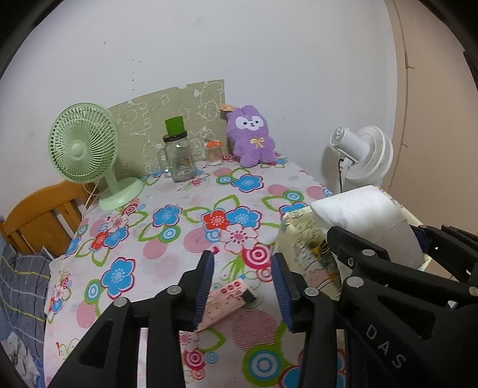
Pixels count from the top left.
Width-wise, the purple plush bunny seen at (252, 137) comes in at 123 millimetres.
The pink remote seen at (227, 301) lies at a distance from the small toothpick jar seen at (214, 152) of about 466 millimetres.
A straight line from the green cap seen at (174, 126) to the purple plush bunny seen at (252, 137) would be 234 millimetres long.
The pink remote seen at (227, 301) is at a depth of 224 millimetres.
